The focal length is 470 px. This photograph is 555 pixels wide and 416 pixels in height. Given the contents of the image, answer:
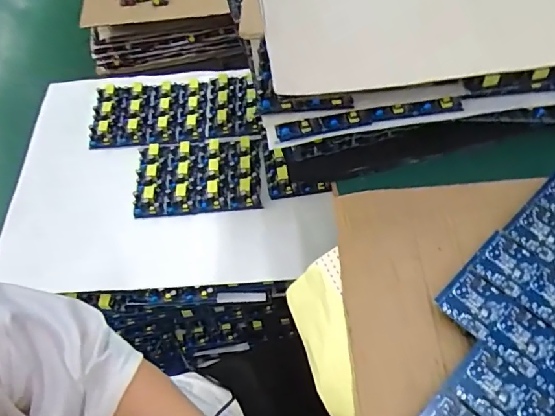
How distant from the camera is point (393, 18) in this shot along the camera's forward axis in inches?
23.39

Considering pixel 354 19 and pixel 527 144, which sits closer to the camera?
pixel 527 144

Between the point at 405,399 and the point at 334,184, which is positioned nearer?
the point at 405,399

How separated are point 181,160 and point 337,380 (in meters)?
0.455

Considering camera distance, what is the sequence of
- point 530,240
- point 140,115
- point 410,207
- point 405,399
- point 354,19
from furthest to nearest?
point 140,115 → point 354,19 → point 410,207 → point 530,240 → point 405,399

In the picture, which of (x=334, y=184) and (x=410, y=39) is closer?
(x=334, y=184)

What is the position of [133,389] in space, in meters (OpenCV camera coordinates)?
(-0.118, 0.149, 0.386)

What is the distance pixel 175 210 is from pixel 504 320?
47.6 centimetres

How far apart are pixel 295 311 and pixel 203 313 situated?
1.073ft

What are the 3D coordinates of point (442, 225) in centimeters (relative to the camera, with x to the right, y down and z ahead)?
(15.8, 1.7, 44.9)

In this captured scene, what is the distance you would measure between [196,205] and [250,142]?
0.140 metres

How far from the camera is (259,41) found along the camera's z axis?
0.495m

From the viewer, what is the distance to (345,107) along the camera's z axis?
462 mm

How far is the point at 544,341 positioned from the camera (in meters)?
0.371

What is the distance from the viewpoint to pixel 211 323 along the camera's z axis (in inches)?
31.77

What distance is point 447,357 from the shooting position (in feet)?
1.275

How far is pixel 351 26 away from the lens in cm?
59.2

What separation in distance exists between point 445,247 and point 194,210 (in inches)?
15.24

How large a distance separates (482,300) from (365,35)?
375 mm

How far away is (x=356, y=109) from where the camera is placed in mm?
465

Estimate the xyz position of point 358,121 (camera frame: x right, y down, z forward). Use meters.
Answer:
(0.082, -0.087, 0.474)

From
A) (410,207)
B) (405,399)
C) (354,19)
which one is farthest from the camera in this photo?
(354,19)

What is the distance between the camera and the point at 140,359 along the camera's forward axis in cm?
40.0
